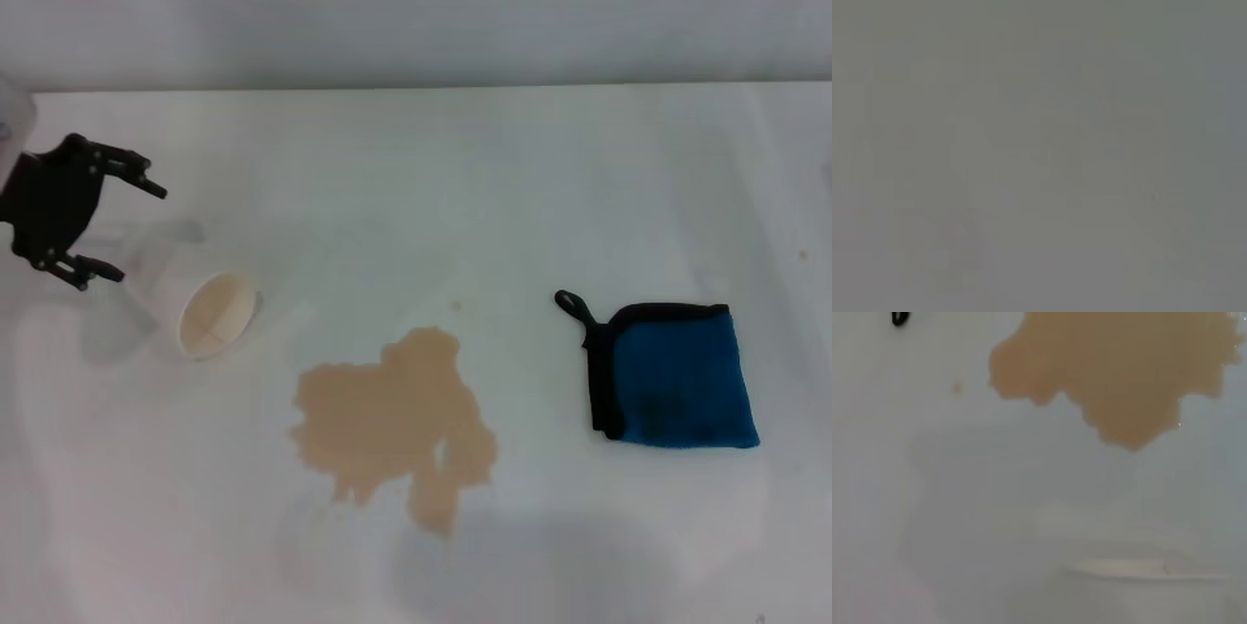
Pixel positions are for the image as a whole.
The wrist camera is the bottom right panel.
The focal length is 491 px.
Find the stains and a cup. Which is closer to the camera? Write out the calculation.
Stains: at (1114, 368), depth ≈ 27.9 cm
Cup: at (1146, 573), depth ≈ 25.3 cm
Depths: 25.3 < 27.9
Answer: cup
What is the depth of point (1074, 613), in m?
0.270
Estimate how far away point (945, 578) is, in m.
0.319
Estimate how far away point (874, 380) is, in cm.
38.1
